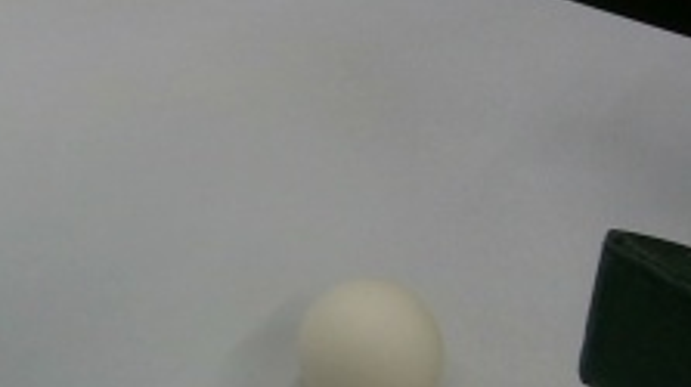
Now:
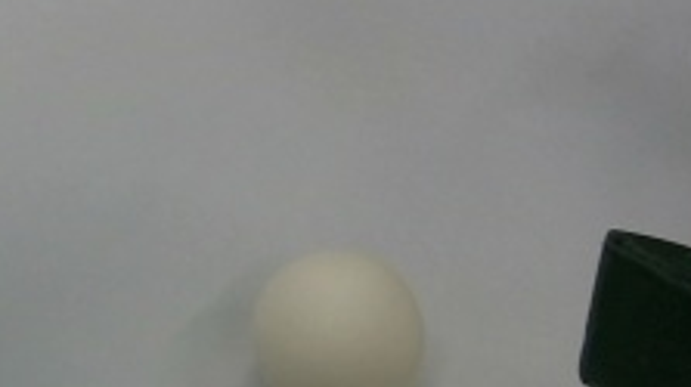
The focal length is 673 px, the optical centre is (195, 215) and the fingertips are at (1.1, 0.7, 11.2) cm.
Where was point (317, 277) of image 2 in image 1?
[348, 300]
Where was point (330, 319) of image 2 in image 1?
[361, 334]
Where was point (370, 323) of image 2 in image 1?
[396, 338]
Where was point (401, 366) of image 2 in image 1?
[425, 375]
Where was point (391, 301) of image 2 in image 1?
[416, 321]
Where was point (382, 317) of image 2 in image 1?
[407, 333]
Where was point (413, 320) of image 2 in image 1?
[434, 338]
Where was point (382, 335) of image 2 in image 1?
[408, 349]
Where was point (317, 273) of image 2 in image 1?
[348, 297]
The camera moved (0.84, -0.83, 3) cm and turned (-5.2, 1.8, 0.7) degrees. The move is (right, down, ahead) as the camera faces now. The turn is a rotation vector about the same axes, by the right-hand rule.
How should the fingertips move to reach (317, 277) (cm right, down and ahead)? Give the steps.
Same point in image 1: (348, 300)
Lens distortion: small
With the camera's turn undone = (348, 300) rotated by (5.2, -1.8, -0.7) degrees = (326, 236)
Parallax in y = 236 − 277 = -41 px
Pixels from centre = 236 − 215 = 21 px
Depth = (focal length × move down − pixels from centre × move ahead) ÷ parallax = (673 × (-0.83) − 21 × 3) ÷ (-41) = (-558.59 − 63) ÷ (-41) = -621.59 ÷ (-41) = 15.2 cm
Right of the camera = (x − centre x) × depth ÷ focal length = (317 − 195) × 15.2 ÷ 673 = 2.8 cm
Down from the camera = (y − centre y) × depth ÷ focal length = (277 − 215) × 15.2 ÷ 673 = 1.4 cm
From the fingertips = (right, down, depth) − fingertips = (2.8, 1.4, 15.2) − (1.1, 0.7, 11.2) = (1.7, 0.7, 4.0) cm
If I closed now, would that point be between the fingertips? no
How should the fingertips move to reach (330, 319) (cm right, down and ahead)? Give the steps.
Same point in image 1: (361, 334)
Lens distortion: small
With the camera's turn undone = (361, 334) rotated by (5.2, -1.8, -0.7) degrees = (338, 269)
Parallax in y = 269 − 319 = -50 px
Pixels from centre = 269 − 215 = 54 px
Depth = (focal length × move down − pixels from centre × move ahead) ÷ parallax = (673 × (-0.83) − 54 × 3) ÷ (-50) = (-558.59 − 162) ÷ (-50) = -720.59 ÷ (-50) = 14.4 cm
Right of the camera = (x − centre x) × depth ÷ focal length = (330 − 195) × 14.4 ÷ 673 = 2.9 cm
Down from the camera = (y − centre y) × depth ÷ focal length = (319 − 215) × 14.4 ÷ 673 = 2.2 cm
From the fingertips = (right, down, depth) − fingertips = (2.9, 2.2, 14.4) − (1.1, 0.7, 11.2) = (1.8, 1.5, 3.2) cm
If I closed now, would that point be between the fingertips? no
